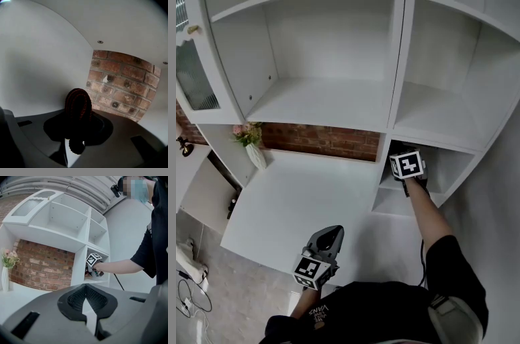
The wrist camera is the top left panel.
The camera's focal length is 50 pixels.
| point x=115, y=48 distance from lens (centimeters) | 11.3 |
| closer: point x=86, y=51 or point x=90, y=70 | point x=86, y=51 |
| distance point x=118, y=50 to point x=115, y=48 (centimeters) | 1.3 |
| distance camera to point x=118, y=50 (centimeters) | 11.4 |
